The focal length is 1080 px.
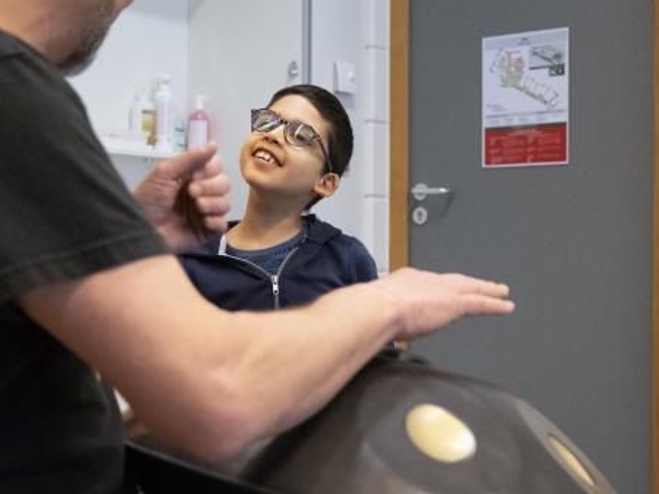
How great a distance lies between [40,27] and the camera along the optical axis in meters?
0.86

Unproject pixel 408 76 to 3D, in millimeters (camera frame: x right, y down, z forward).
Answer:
(295, -634, 4048)

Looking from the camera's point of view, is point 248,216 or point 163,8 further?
point 163,8

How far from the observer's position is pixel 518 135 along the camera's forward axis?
382cm

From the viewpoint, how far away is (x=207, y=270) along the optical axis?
239 centimetres

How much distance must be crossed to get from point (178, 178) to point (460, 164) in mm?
2908

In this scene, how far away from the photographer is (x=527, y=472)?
750mm

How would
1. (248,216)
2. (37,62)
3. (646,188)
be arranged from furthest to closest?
(646,188), (248,216), (37,62)

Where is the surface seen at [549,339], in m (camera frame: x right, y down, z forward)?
(0.76, 0.32, 3.75)

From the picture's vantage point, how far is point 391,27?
13.3ft

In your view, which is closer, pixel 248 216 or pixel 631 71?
pixel 248 216

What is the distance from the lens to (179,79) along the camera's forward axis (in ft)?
12.7

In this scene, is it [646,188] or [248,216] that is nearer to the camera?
[248,216]

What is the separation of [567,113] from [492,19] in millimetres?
449

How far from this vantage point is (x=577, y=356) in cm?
370

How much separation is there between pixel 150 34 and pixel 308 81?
1.97 ft

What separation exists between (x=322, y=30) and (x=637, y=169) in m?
1.16

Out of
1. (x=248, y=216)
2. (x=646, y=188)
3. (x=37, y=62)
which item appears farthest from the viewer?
(x=646, y=188)

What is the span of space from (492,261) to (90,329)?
328cm

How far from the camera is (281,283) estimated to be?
238 centimetres

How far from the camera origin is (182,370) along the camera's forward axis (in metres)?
0.69

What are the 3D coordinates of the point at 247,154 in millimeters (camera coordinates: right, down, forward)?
(-193, -217, 2532)

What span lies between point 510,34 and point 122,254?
335 cm
